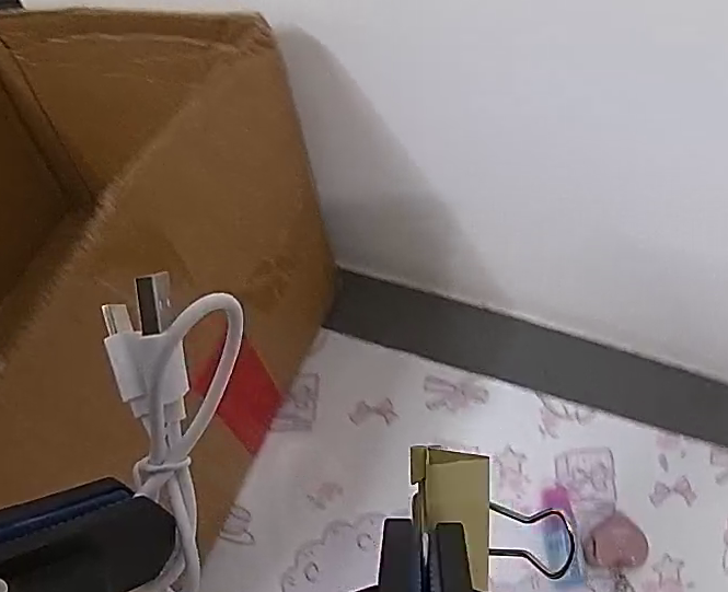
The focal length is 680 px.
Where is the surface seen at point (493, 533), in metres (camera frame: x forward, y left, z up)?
(0.359, -0.073, -0.133)

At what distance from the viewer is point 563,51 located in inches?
10.76

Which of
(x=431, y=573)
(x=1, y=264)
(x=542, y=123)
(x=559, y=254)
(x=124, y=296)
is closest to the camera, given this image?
(x=431, y=573)

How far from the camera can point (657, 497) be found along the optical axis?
1.162ft

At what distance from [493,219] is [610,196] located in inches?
2.90

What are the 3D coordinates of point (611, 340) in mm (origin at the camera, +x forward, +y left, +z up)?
(418, -160, -27)

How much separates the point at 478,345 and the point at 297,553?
17.3 centimetres

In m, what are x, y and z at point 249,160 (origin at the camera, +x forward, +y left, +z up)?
(0.310, 0.054, 0.064)

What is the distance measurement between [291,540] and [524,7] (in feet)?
1.01

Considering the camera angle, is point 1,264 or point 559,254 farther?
point 1,264

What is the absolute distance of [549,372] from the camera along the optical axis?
1.348 ft

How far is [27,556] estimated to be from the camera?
108 mm

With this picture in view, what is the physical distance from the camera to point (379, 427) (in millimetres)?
406

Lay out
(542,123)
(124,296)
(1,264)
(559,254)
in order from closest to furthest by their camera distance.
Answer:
(124,296) < (542,123) < (559,254) < (1,264)

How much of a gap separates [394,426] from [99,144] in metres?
0.29

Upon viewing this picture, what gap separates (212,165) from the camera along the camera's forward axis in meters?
0.28

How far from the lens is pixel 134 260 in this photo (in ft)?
0.81

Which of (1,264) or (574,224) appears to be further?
(1,264)

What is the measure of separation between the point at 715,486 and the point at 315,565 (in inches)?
9.54

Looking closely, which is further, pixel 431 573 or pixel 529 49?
pixel 529 49

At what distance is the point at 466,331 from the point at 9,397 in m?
0.30

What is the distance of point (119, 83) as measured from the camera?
1.288 ft

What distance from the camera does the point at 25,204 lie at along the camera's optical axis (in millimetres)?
501
